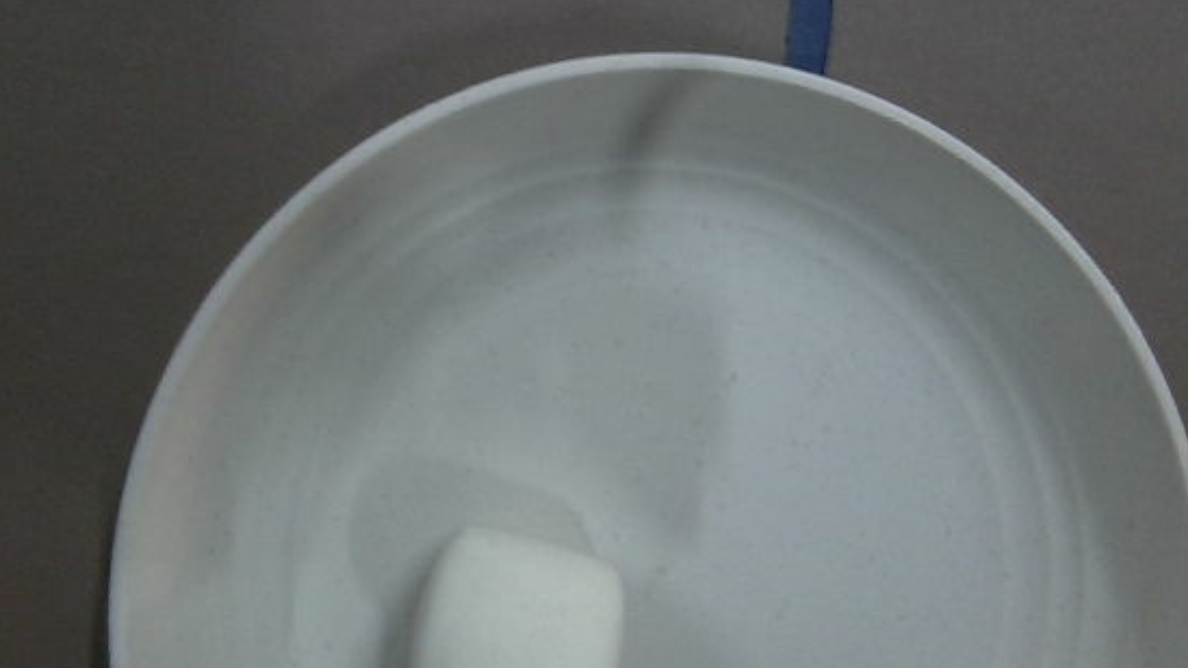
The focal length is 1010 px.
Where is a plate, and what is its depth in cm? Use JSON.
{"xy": [861, 326], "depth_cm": 22.0}
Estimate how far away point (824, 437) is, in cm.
21.9
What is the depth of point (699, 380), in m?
0.218
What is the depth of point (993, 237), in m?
0.211
